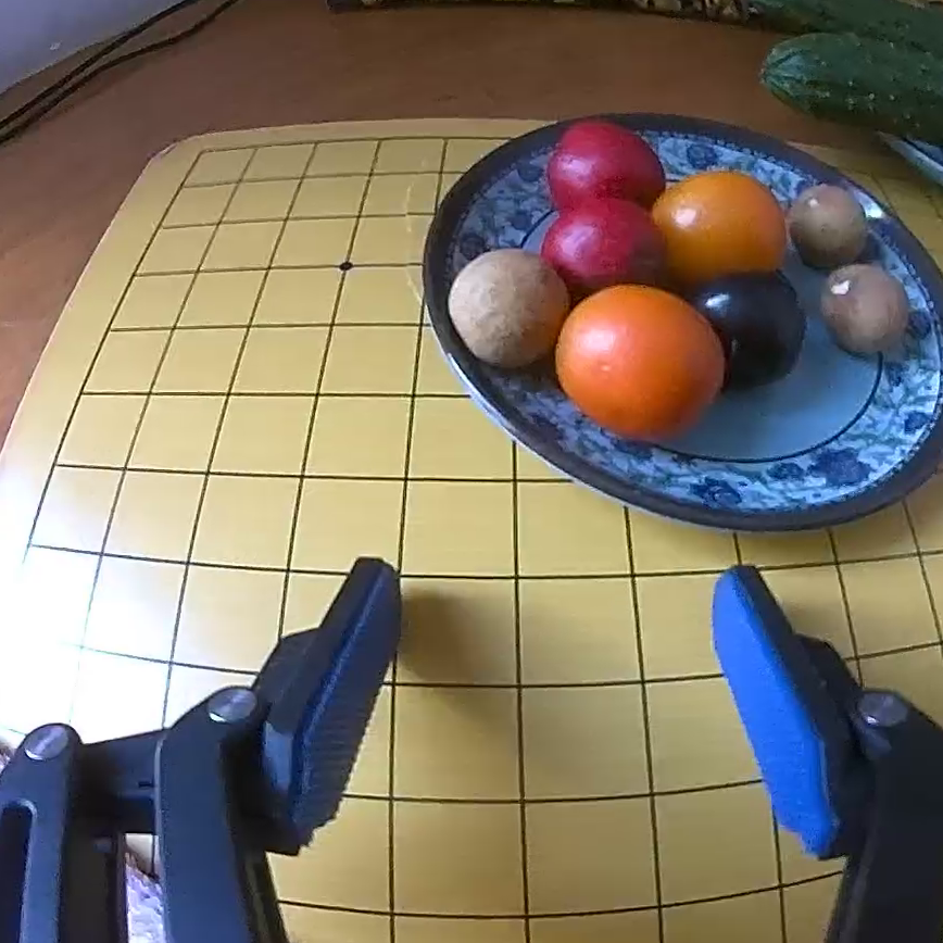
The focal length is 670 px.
**Suppose this picture is shown in a mirrored, selfie-style preview. Does the dark round fruit seen at (x=752, y=312) appear on the left or right side of the tan round fruit seen at (x=504, y=302)?**
left

**If the dark round fruit seen at (x=752, y=312) tows the tan round fruit seen at (x=504, y=302) behind it, which way is the pair heading in the image, right or left?**
right

**If the blue-patterned plate seen at (x=812, y=449) were pushed to the left in the image, would it end up nearer the photo's centre?**
yes

**If you faced the camera, which of your ears, right or left, would be farther from the blue-patterned plate seen at (x=812, y=449)?**
right

